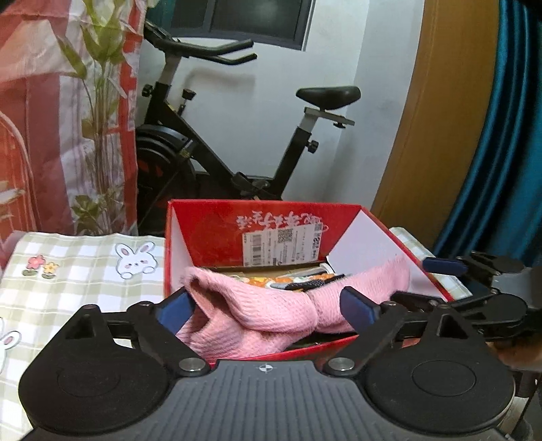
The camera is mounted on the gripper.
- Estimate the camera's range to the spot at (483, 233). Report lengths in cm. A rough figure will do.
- 64 cm
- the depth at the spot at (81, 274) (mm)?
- 321 mm
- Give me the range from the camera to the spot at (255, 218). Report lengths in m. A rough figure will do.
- 0.36 m
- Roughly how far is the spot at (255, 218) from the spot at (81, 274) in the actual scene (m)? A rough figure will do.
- 0.30 m
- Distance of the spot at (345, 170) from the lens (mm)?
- 1140 mm
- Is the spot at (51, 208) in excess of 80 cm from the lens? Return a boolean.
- false
